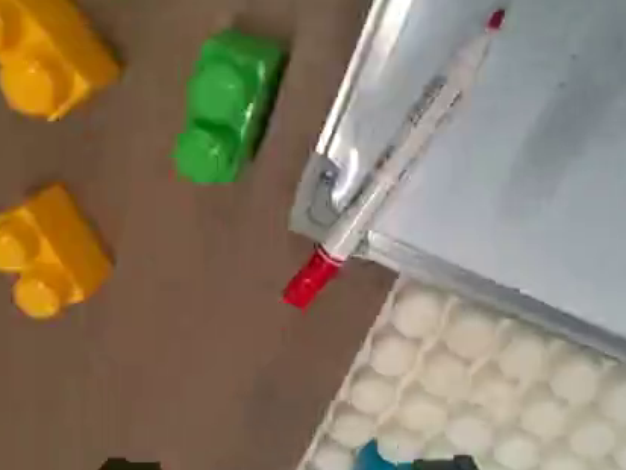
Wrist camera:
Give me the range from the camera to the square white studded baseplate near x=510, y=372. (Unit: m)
0.311

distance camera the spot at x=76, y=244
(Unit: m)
0.353

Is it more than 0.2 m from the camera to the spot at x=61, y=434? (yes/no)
yes

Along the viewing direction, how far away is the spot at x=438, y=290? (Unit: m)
0.305

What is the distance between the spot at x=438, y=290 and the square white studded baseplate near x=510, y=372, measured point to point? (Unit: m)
0.062

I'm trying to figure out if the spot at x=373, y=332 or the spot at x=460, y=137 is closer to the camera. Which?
spot at x=460, y=137

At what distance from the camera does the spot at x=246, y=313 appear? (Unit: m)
0.373

